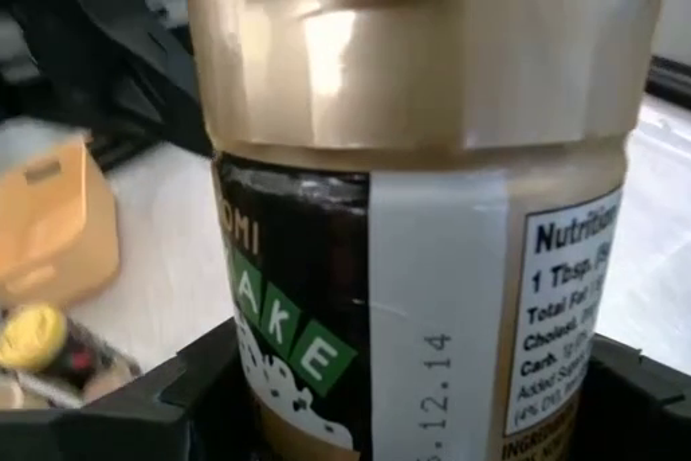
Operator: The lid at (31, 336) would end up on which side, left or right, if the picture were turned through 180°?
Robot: right
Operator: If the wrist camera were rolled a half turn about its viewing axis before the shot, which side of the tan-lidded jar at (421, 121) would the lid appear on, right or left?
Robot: right
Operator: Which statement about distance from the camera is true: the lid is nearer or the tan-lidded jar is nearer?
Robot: the tan-lidded jar is nearer
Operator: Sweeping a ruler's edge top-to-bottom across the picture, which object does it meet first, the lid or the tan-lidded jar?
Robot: the tan-lidded jar
